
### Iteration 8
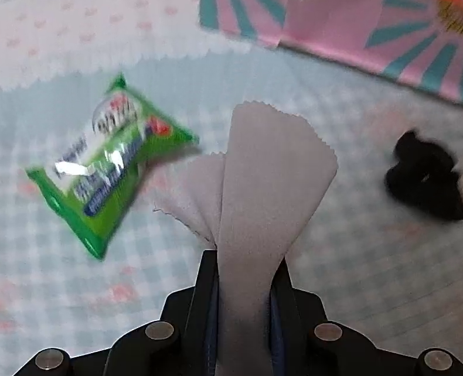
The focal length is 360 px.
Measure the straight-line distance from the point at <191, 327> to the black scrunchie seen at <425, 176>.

21.7 centimeters

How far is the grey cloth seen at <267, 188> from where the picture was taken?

12.7 centimeters

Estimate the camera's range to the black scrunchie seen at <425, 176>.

23.4 centimeters

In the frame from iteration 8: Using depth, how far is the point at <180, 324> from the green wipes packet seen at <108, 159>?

14.8 centimeters

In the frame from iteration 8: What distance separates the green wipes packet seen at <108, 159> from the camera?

20.8 centimeters


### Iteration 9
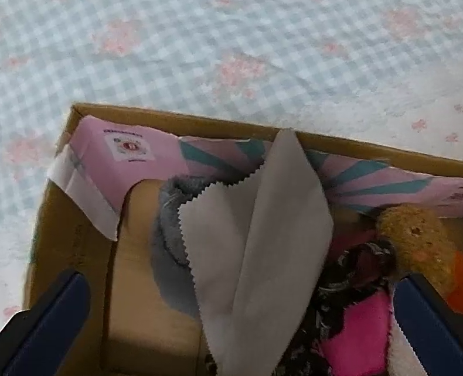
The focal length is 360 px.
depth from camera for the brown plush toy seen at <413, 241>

18.6 centimeters


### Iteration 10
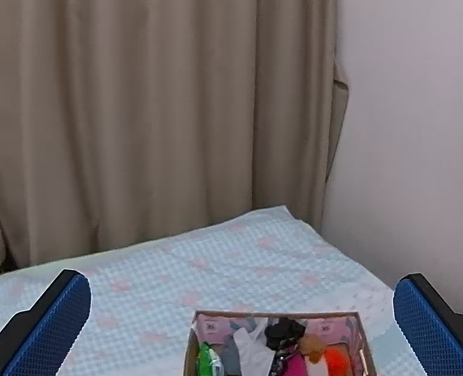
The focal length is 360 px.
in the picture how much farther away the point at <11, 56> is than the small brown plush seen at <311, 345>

11.4 centimeters

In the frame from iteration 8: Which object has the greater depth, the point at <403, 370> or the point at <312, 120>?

The point at <312, 120>

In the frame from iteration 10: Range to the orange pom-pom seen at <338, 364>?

57.4 centimeters

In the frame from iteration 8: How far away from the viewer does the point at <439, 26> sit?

24.3 centimeters

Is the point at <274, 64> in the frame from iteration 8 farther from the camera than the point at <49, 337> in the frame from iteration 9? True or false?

True

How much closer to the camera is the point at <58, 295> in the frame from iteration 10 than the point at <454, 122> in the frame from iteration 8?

19.4 centimeters

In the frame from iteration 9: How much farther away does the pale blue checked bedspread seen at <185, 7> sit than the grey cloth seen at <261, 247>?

13.4 centimeters

